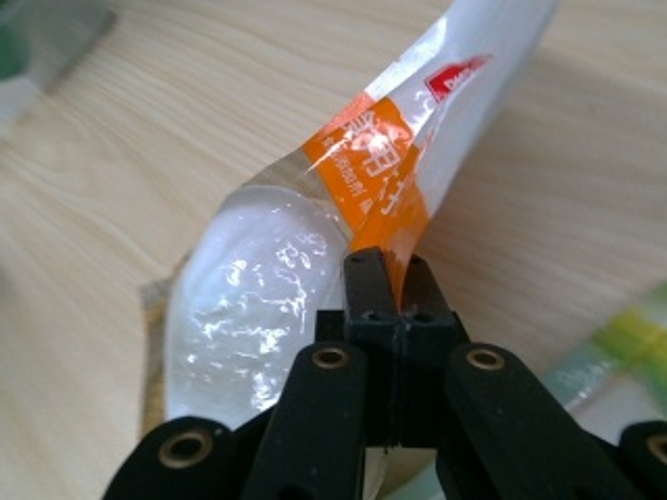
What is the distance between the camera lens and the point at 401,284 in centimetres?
9.2

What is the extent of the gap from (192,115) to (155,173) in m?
0.040

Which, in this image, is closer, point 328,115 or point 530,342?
point 530,342

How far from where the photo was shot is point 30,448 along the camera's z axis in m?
0.203

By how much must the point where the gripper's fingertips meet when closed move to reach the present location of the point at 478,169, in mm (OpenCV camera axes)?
(51, -40, 77)

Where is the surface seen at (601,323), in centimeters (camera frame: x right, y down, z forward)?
(9.0, 2.5, 15.2)

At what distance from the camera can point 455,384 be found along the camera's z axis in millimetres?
67

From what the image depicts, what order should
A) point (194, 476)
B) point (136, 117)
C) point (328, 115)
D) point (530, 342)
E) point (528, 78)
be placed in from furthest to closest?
point (136, 117) → point (328, 115) → point (528, 78) → point (530, 342) → point (194, 476)

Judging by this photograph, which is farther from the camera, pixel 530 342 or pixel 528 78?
pixel 528 78

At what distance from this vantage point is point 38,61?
0.298 m

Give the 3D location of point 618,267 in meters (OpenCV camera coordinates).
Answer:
(0.099, 0.006, 0.157)

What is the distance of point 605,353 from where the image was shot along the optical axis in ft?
0.441

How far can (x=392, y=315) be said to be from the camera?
0.260ft

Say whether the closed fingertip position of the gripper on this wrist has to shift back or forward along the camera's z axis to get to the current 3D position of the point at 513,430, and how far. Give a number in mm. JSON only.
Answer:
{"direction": "back", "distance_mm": 58}

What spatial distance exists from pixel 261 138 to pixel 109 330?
0.121m

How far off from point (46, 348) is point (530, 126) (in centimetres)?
24.9

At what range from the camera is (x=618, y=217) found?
0.537 feet

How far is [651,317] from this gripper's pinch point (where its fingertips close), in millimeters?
93

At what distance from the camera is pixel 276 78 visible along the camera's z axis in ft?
0.823

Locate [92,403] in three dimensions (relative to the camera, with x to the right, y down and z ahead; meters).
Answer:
(-0.108, 0.069, 0.202)

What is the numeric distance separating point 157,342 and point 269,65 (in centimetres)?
16.2

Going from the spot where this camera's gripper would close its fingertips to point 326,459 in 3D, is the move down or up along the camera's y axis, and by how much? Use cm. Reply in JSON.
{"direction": "down", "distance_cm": 1.7}

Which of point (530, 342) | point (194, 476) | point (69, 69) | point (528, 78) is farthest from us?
point (69, 69)

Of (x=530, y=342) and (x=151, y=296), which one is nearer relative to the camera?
(x=530, y=342)

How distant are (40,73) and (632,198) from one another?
1.152ft

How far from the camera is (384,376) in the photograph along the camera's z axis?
0.078 metres

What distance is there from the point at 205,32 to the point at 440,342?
0.283 metres
